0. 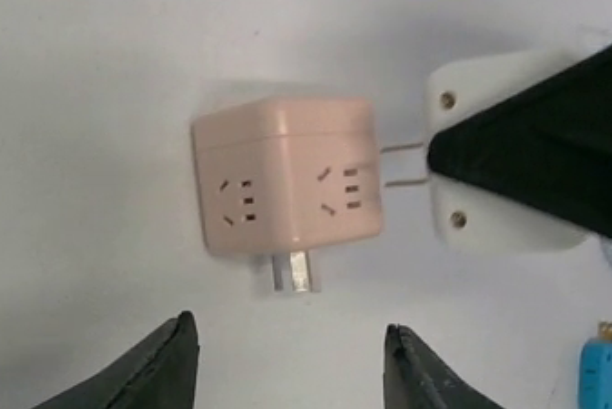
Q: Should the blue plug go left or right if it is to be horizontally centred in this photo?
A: left
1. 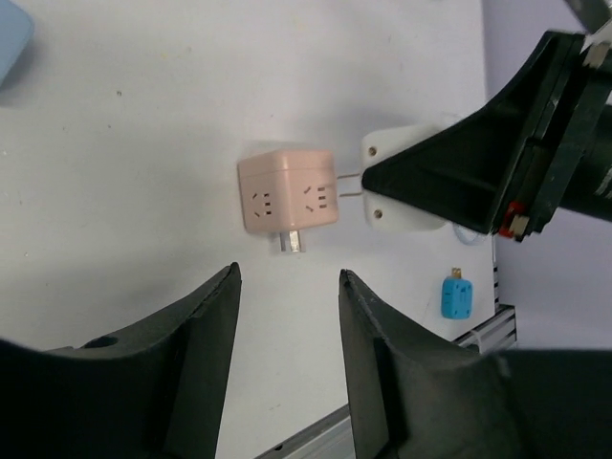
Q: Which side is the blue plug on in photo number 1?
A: right
